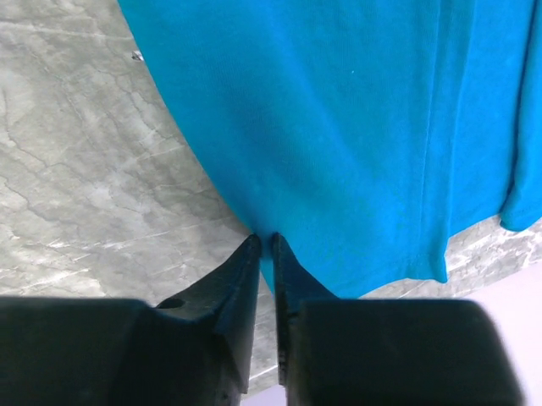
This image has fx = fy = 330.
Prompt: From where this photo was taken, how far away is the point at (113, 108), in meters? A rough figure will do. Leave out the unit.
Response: 0.10

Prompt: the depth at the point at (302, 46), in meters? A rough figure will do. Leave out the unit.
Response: 0.11

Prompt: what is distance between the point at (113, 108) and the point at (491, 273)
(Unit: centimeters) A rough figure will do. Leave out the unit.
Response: 30

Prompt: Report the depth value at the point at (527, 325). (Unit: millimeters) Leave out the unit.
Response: 280

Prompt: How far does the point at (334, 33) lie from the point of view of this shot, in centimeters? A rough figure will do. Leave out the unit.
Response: 11

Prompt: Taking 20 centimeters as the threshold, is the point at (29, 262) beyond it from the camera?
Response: No

